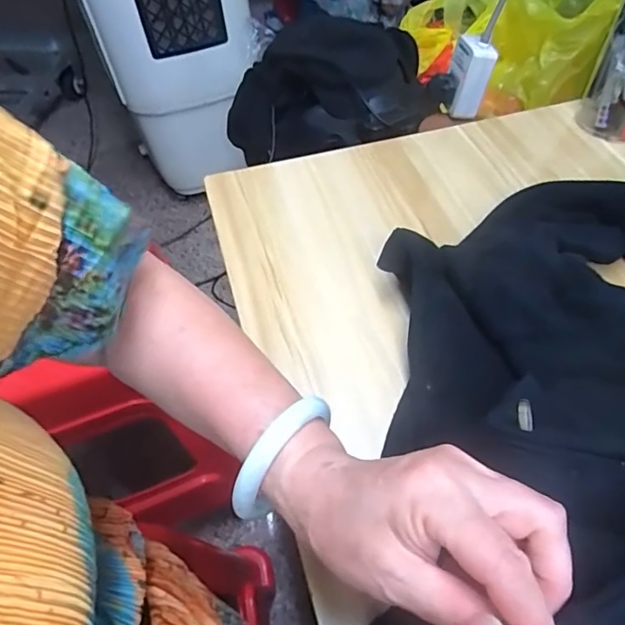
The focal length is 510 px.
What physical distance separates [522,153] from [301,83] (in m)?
0.370

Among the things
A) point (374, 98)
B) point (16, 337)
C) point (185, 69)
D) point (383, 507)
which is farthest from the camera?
point (185, 69)

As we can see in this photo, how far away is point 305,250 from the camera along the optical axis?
49.5cm

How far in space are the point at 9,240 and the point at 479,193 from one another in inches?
17.91

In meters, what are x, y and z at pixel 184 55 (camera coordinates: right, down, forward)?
(-0.291, -0.588, 1.179)

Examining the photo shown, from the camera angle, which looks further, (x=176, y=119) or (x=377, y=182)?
(x=176, y=119)

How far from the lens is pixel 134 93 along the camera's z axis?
1.259 metres

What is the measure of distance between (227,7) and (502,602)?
129.2 cm

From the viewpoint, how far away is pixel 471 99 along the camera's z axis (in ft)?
2.148

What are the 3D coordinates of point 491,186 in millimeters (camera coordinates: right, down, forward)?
(194, -136, 537)

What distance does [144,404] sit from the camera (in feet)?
2.316

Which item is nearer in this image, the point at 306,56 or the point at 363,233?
the point at 363,233

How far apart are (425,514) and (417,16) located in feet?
2.986

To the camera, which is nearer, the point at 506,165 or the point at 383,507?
the point at 383,507

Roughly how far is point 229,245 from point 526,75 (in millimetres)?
489

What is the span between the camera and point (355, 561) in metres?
0.198

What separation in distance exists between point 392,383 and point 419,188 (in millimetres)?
246

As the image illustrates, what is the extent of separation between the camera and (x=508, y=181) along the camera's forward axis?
54.0 centimetres

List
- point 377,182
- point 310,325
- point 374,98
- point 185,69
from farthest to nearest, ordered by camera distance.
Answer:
1. point 185,69
2. point 374,98
3. point 377,182
4. point 310,325

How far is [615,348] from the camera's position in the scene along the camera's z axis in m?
0.324

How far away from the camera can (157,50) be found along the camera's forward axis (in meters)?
1.170

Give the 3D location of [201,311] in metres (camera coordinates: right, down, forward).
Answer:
(-0.065, 0.000, 0.305)

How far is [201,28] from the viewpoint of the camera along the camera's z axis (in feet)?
3.834
